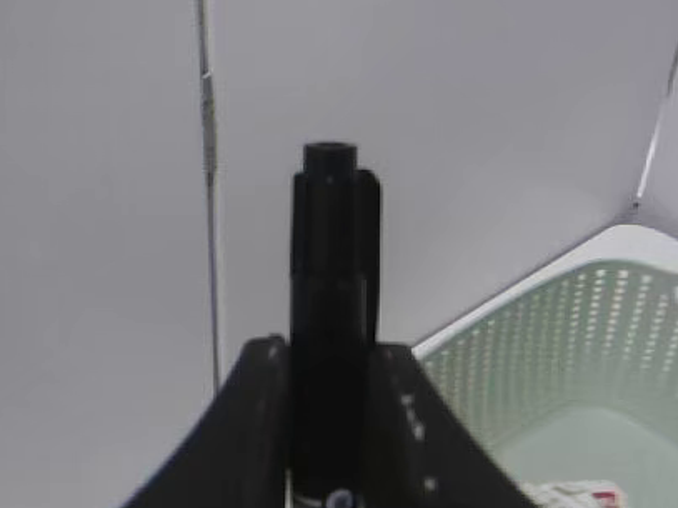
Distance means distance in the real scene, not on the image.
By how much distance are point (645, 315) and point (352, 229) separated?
14.51 inches

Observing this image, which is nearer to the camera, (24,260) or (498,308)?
(24,260)

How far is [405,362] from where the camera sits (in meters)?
0.112

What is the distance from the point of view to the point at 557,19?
45.2 cm

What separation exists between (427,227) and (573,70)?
134mm

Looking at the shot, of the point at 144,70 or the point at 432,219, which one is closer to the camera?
the point at 144,70

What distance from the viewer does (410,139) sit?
0.414 meters

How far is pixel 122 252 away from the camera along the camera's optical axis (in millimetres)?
319

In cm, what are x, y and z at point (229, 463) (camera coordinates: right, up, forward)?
(-1.1, -2.1, 8.6)

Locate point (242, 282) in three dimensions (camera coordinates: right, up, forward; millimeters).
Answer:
(-44, -13, 375)

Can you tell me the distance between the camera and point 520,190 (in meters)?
0.516

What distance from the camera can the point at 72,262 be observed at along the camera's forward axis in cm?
30.5

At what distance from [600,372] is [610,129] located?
0.182 m

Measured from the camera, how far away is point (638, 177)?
62.6cm

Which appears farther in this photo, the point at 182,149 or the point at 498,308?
the point at 498,308

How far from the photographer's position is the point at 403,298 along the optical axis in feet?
1.575

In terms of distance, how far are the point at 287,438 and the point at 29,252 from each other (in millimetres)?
213

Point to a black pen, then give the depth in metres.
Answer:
[329,265], 0.109 metres
